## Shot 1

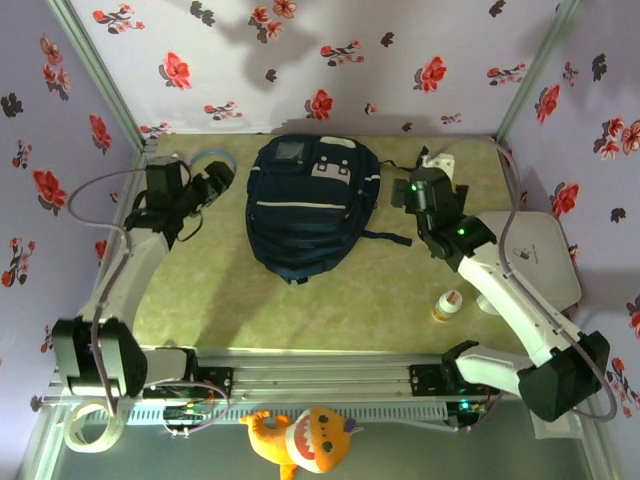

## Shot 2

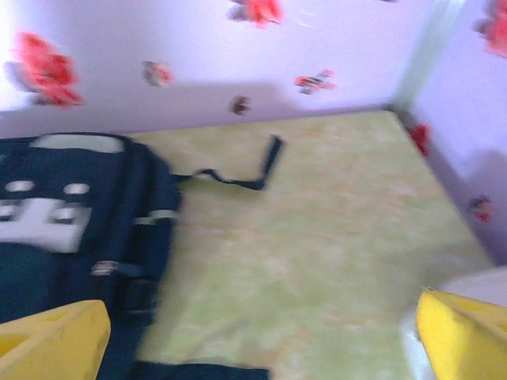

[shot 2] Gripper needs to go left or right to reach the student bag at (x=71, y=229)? left
